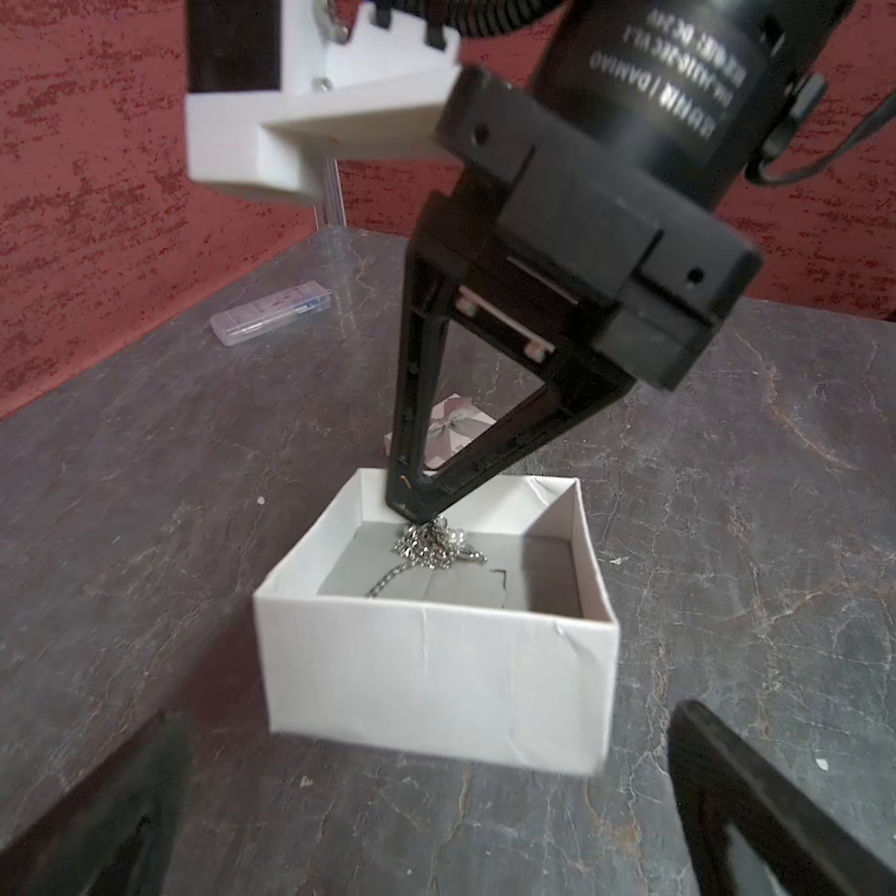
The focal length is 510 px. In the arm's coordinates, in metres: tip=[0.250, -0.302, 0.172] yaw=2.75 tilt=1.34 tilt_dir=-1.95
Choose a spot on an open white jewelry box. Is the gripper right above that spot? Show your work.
Open white jewelry box: pixel (440, 683)
Going straight down, the gripper lands: below the picture
Gap right in the picture: about 0.002 m
Gap up in the picture: about 0.013 m
Picture right, in the arm's axes = (cos(yaw), sin(yaw)) = (cos(2.75), sin(2.75)) = (-0.924, 0.382)
Picture up, in the arm's axes = (-sin(yaw), cos(yaw)) = (-0.382, -0.924)
Move = gap right * picture right + gap up * picture up = 0.002 * (-0.924, 0.382) + 0.013 * (-0.382, -0.924) = (-0.007, -0.011) m
New position = tip + move = (0.250, -0.302) + (-0.007, -0.011) = (0.243, -0.313) m
Length of the move = sqrt((-0.007)^2 + (-0.011)^2) = 0.013 m
Lined up (within 0.02 m)? 0.013 < 0.02, so yes
